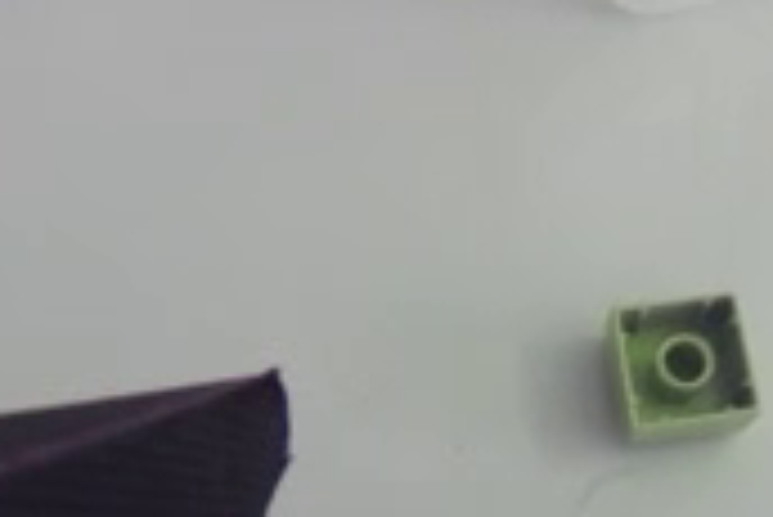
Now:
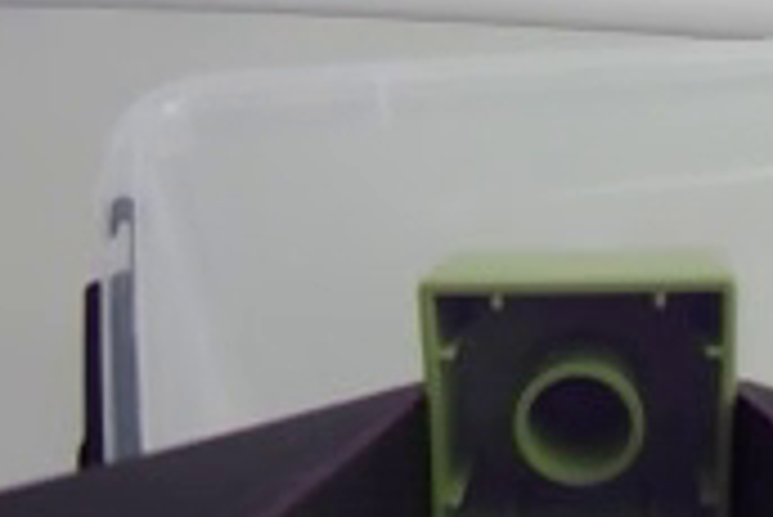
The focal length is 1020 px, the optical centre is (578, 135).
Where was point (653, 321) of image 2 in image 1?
moved
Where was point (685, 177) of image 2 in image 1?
out of view
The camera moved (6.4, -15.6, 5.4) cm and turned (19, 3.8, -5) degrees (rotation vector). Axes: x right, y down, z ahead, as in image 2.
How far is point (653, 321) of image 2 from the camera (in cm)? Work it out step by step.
In image 1: it moved, so can't triangulate
Estimated depth: about 10.0 cm
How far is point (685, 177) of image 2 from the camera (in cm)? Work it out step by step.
In image 1: out of view, so can't triangulate
Estimated depth: about 30.3 cm
